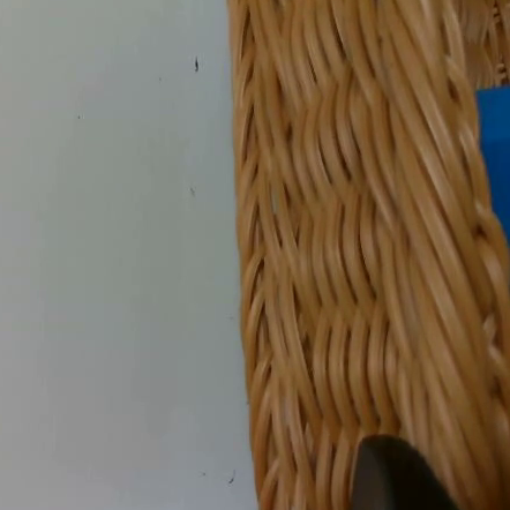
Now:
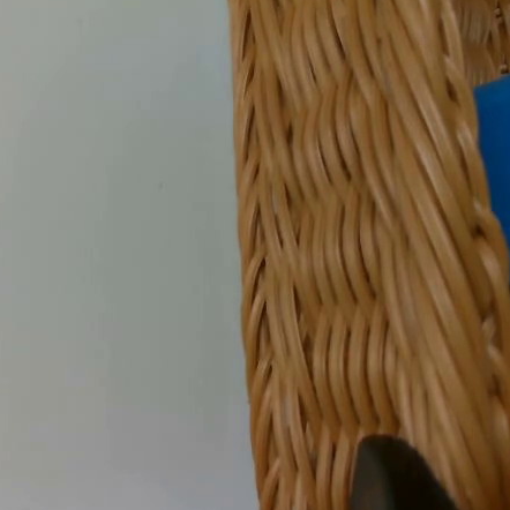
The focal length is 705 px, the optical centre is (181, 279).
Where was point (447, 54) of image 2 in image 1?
moved
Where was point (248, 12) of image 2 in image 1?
moved
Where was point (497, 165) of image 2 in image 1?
hidden
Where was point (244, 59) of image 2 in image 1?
moved
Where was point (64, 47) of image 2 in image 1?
out of view
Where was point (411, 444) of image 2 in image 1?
on the gripper
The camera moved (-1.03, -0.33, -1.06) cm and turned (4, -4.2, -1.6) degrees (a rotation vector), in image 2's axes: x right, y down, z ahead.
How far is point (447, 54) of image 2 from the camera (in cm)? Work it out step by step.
Same point in image 1: it moved, so can't triangulate
Depth ≈ 12.2 cm
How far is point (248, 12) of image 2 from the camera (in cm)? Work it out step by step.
Same point in image 1: it moved, so can't triangulate
Depth ≈ 17.3 cm
